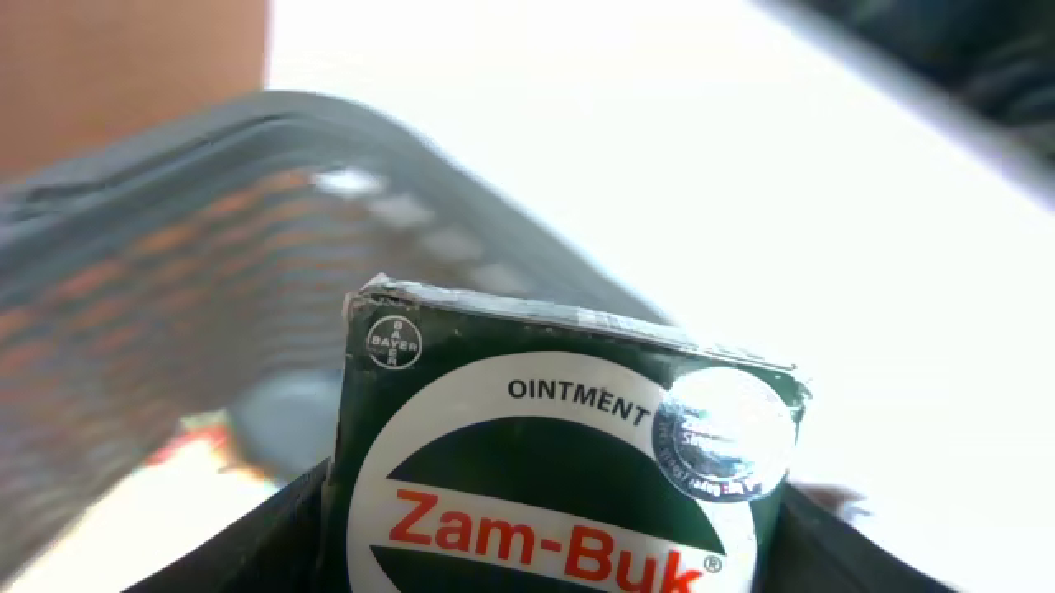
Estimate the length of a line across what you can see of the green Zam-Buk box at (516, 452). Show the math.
Real size ≈ 6.0 cm
Endpoints: (338, 432), (780, 483)
Size in the image = √((780 − 338)² + (483 − 432)²) = 445 px
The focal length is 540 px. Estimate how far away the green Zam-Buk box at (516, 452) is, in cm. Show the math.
Distance from the camera = focal length × real size / size in the image = 540 × 6.0 / 445 = 7.3 cm
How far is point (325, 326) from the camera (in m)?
0.403
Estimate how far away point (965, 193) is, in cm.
38.5
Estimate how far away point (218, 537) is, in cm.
6.6
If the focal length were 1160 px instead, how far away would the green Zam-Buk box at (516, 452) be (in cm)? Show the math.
Distance from the camera = focal length × real size / size in the image = 1160 × 6.0 / 445 = 15.6 cm
